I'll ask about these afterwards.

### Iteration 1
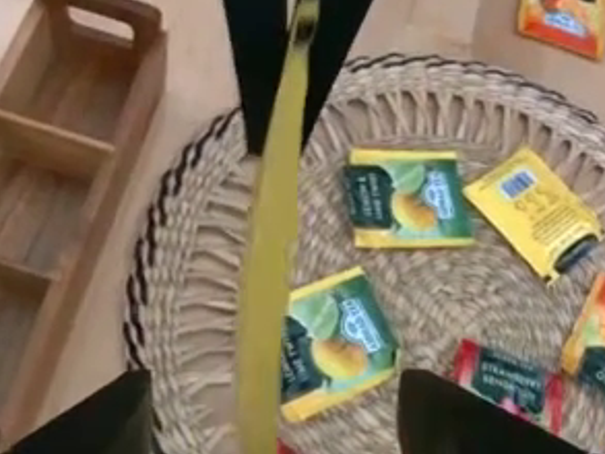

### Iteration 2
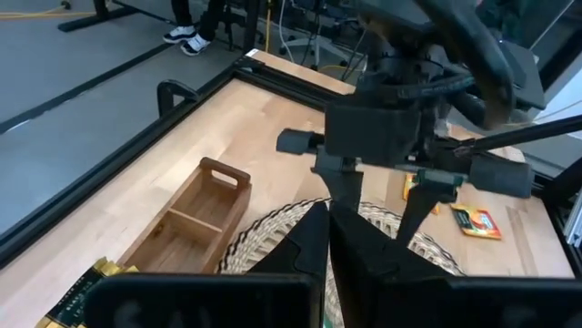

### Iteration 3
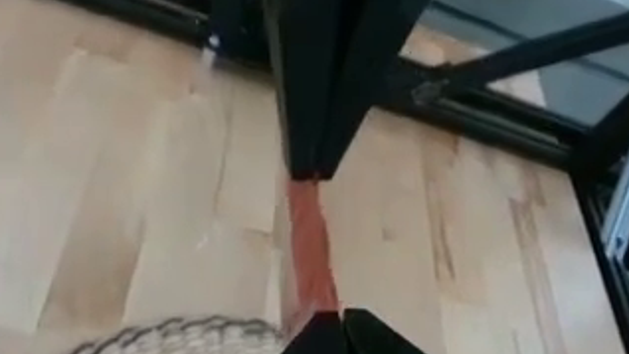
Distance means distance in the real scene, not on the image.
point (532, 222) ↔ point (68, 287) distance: 16.8 in
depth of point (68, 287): 15.3 in
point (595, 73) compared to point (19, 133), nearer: point (19, 133)
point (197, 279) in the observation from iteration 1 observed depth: 14.7 in
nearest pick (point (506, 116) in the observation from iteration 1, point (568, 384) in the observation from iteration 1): point (568, 384) in the observation from iteration 1
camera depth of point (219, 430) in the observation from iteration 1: 13.2 in
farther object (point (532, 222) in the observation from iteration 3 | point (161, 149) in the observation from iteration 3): point (532, 222) in the observation from iteration 3
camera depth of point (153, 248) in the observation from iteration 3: 17.0 in
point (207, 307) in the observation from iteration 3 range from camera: 16.5 in
